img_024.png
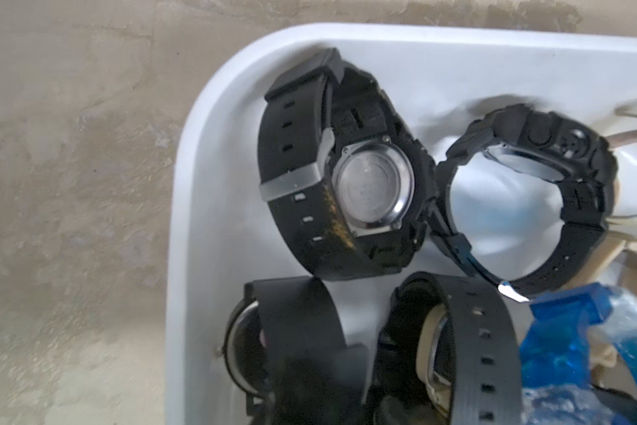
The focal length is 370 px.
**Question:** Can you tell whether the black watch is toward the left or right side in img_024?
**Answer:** right

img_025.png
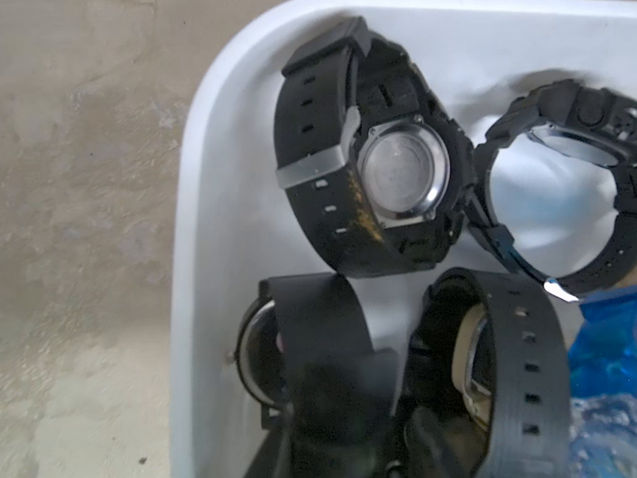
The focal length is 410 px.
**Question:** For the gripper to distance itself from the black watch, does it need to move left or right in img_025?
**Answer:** left

